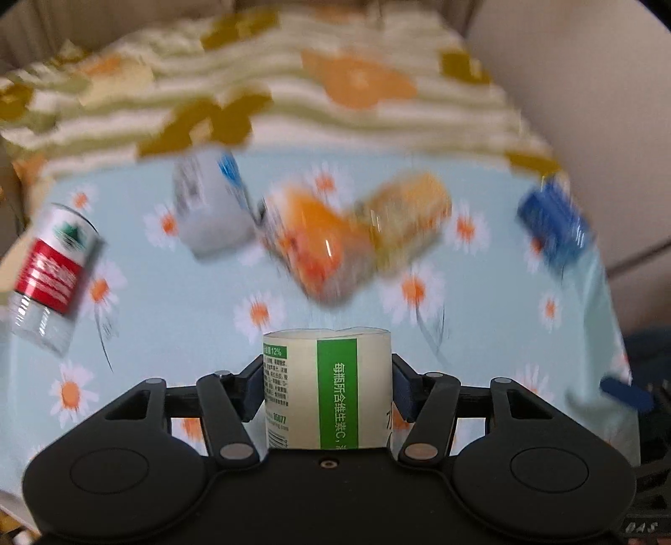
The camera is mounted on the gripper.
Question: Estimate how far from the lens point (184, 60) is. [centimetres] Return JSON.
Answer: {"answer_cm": 67.5}

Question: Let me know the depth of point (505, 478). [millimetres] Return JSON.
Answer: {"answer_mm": 47}

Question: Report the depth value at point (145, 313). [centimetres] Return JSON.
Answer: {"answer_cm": 23.7}

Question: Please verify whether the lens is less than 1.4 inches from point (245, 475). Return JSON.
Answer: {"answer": false}

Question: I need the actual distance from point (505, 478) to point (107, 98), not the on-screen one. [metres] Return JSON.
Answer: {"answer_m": 1.002}

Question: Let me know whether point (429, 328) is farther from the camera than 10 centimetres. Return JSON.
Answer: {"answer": true}

